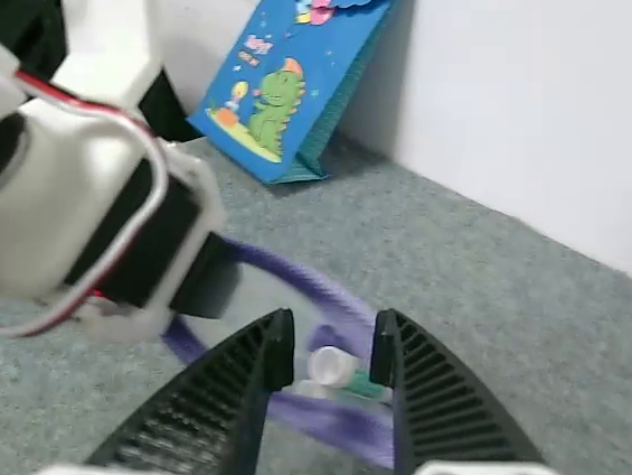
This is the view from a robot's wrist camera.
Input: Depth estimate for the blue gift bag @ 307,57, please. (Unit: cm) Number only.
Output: 57.0
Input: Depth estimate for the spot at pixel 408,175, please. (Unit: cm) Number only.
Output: 57.4
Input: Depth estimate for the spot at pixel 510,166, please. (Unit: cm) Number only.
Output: 49.8
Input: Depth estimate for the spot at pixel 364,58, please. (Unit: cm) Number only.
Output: 54.0
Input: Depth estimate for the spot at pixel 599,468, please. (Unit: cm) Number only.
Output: 29.2
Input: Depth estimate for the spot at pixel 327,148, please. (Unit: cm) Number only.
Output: 62.9
